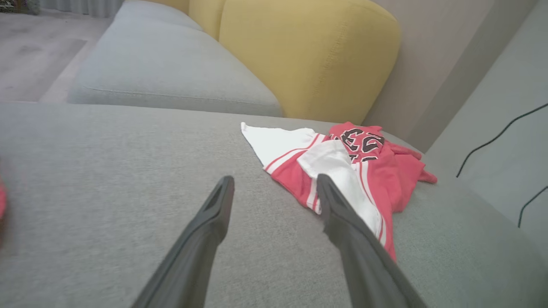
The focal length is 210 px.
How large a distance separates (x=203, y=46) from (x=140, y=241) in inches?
36.75

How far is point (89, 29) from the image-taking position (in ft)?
6.370

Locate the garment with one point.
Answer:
(300,149)

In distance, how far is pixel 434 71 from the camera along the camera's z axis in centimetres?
61.6

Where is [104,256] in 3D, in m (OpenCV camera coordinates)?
(-0.126, 0.069, 0.150)

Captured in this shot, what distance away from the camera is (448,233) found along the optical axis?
296 millimetres

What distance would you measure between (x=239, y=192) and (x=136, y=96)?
15.82 inches

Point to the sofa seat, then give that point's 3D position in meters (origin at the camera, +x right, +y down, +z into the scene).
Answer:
(107,171), at (-0.170, 0.008, 0.209)

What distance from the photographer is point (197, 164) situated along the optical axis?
0.825ft

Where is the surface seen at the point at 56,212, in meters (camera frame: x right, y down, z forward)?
(-0.178, 0.040, 0.162)

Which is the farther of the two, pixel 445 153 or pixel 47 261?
pixel 445 153

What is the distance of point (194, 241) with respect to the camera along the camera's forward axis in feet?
0.225

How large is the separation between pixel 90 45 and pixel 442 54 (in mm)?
2262

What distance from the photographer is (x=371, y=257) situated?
0.203 feet

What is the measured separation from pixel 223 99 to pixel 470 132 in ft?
2.855

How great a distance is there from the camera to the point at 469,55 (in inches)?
22.44

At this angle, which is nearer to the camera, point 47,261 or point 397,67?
point 47,261

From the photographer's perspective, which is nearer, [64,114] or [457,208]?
[64,114]

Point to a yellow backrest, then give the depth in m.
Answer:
[308,55], 0.623 m

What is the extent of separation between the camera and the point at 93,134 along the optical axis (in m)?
0.250
